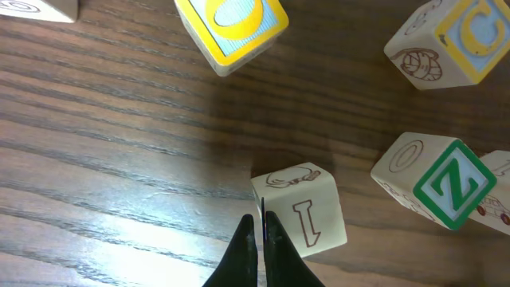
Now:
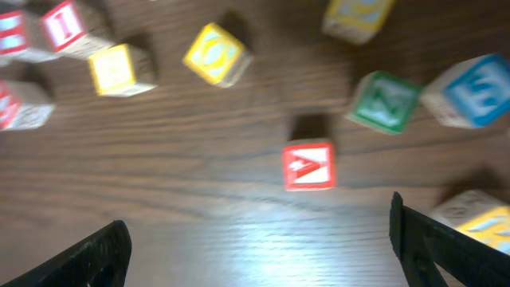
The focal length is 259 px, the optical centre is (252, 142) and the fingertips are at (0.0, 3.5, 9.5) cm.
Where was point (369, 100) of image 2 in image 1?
[437, 174]
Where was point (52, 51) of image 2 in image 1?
out of view
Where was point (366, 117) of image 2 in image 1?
[426, 198]
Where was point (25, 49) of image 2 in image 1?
out of view
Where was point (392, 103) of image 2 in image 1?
[462, 187]
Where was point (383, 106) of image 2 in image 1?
[449, 188]
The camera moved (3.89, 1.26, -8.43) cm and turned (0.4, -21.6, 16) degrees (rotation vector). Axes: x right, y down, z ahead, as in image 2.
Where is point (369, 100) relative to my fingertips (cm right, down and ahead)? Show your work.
In image 1: (437, 174)
Lens distortion: small
Without the rotation = (437, 174) rotated by (-0.4, 21.6, -16) degrees = (655, 95)
Parallax in x = 655 - 369 = 286 px
Pixels from centre = 655 - 252 = 403 px
Depth = (focal length · move right - pixels from centre · move ahead) / parallax = (259 · 3.89 - 403 · (-8.43)) / 286 = (1007.51 - (-3397.29)) / 286 = 4404.8 / 286 = 15.4 cm
Right of the camera = (x - centre x) · depth / focal length = (369 - 252) · 15.4 / 259 = 7.0 cm
Down from the camera = (y - centre y) · depth / focal length = (100 - 142) · 15.4 / 259 = -2.5 cm
Offset = (right, down, depth) - fingertips = (7.0, -2.5, 15.4) - (0.0, 3.5, 9.5) = (7.0, -6.0, 5.9) cm
Between the fingers? no
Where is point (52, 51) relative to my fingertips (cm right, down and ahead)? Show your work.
In image 1: out of view, so can't triangulate
Depth ≈ 22.2 cm
Right of the camera ≈ -17.3 cm
Down from the camera ≈ -7.9 cm
Offset = (right, down, depth) - fingertips = (-17.3, -7.9, 22.2) - (0.0, 3.5, 9.5) = (-17.3, -11.4, 12.7) cm
Between the fingers? no
